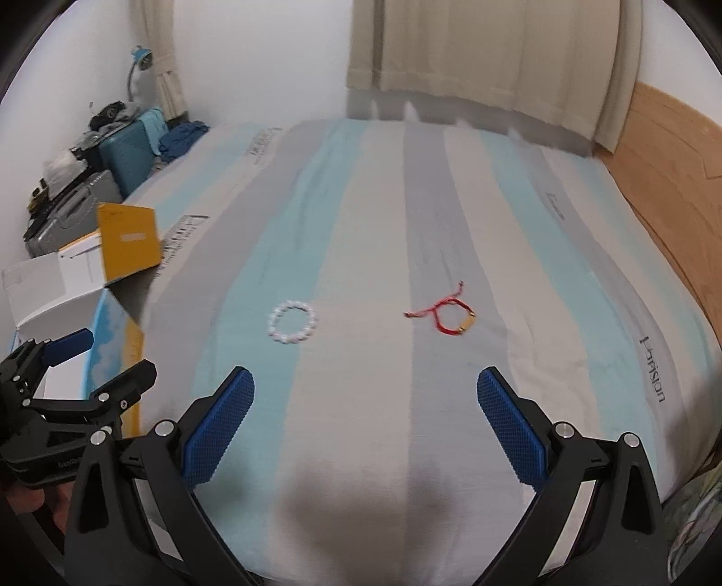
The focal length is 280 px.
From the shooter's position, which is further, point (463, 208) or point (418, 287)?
point (463, 208)

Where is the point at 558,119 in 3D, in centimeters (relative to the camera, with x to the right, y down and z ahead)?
(80.0, -74.0, 79.2)

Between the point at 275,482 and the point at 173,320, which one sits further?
the point at 173,320

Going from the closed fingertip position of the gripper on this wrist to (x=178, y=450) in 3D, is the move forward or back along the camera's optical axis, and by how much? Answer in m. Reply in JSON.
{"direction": "back", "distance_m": 0.074}

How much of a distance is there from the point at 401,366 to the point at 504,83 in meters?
1.089

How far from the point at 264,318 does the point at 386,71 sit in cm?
94.4

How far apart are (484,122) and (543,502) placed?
131.1cm

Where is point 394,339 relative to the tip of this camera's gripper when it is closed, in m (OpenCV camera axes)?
(0.033, 0.025, 0.243)

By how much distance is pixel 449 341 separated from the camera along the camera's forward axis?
37.0 centimetres

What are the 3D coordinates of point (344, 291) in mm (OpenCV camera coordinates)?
(-38, -4, 431)

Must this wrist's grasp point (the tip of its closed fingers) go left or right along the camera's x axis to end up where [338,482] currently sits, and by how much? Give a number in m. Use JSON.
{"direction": "left", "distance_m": 0.034}

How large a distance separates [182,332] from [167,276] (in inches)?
6.34

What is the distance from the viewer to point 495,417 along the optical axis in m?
0.090

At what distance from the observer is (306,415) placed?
0.300 m

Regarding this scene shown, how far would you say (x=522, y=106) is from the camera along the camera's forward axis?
79.6 cm

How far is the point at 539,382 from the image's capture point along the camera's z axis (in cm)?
32.5

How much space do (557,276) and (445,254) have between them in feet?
0.808

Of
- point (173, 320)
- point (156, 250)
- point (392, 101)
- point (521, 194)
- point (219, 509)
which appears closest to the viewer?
point (219, 509)

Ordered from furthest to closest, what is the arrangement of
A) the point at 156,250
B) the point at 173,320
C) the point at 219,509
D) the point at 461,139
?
1. the point at 461,139
2. the point at 156,250
3. the point at 173,320
4. the point at 219,509

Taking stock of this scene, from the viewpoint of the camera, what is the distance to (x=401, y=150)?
0.820 m

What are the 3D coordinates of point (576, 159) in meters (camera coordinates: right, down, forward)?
(0.922, -0.599, 0.872)

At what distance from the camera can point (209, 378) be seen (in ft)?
1.046

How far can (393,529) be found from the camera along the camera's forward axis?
21.5cm

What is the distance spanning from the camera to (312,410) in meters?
0.304

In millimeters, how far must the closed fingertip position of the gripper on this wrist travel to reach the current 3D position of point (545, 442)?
86

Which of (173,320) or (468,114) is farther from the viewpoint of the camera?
(468,114)

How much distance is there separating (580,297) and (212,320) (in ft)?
2.172
